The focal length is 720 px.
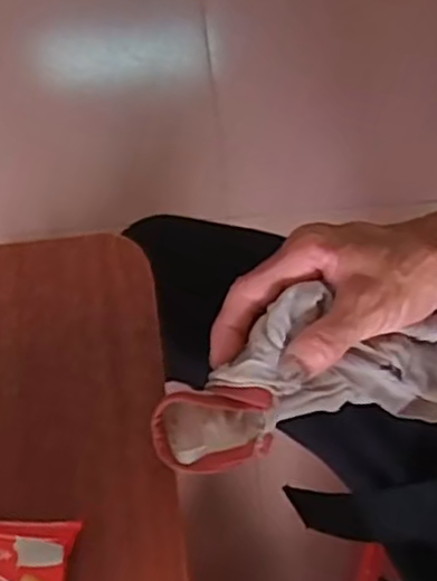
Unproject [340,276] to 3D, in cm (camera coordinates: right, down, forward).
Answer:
(6.1, -0.7, 37.1)

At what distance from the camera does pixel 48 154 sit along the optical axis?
6.835ft

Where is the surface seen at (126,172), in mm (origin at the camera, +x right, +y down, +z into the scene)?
(-291, -373, 2271)

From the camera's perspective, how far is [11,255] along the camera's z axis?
15.75 inches

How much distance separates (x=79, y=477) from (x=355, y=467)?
17.3 centimetres

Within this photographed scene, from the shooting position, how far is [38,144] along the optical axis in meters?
2.071

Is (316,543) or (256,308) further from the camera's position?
(316,543)

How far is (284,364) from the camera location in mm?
364

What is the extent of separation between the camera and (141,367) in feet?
1.268

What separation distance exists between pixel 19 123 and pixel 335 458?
5.841 ft

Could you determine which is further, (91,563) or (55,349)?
(55,349)

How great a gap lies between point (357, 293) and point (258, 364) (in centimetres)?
6.0

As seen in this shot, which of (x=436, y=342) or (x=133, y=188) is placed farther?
(x=133, y=188)

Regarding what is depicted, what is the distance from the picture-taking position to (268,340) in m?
0.366

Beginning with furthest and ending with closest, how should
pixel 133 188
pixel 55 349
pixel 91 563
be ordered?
pixel 133 188 → pixel 55 349 → pixel 91 563

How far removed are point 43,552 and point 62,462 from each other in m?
0.048

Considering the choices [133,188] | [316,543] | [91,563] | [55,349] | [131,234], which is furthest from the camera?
[133,188]

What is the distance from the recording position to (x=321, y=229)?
38.1 centimetres

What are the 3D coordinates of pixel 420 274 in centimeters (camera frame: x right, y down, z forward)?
(9.8, -0.8, 36.1)

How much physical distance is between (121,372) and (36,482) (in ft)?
0.234

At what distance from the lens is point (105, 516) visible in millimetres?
365

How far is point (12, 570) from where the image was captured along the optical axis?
0.340 meters

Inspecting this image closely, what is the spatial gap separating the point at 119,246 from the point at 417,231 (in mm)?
158
